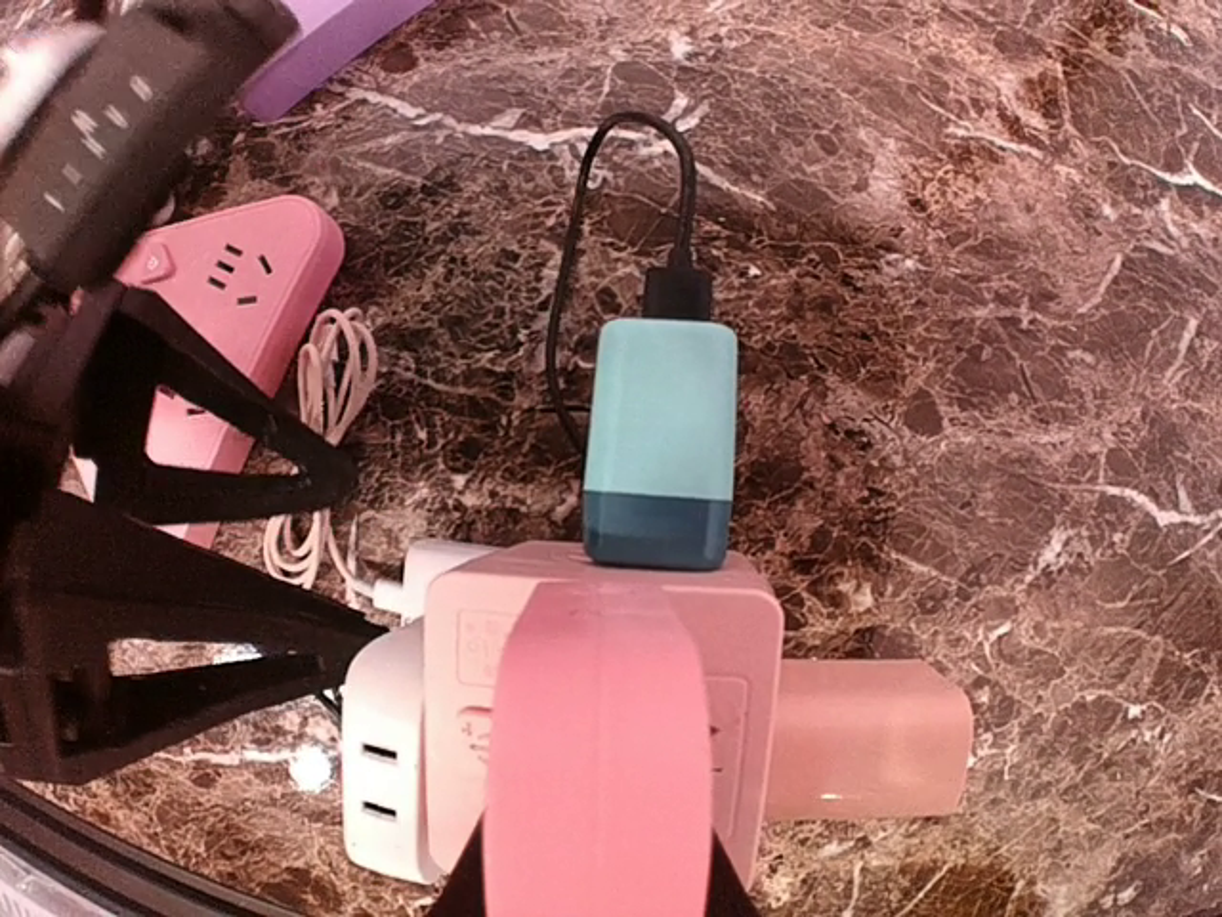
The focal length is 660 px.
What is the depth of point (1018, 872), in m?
0.202
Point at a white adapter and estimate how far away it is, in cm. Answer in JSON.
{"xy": [384, 688], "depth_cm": 11.1}
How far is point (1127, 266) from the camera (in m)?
0.208
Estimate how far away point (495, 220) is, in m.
0.224
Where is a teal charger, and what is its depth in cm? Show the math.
Location: (663, 411)
Endpoints: (589, 439), (734, 447)
Size in pixels = sqrt((734 - 589)^2 + (447 - 439)^2) = 145 px
Actual size ≈ 2.5 cm
Distance = focal length * actual size / size in pixels = 660 * 2.5 / 145 = 11.4 cm
